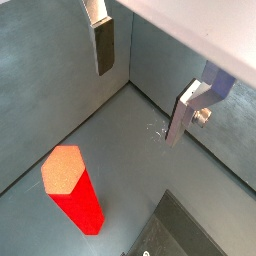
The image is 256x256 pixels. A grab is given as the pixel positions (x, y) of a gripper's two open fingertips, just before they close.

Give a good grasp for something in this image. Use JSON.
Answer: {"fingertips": [[46, 211], [95, 161]]}

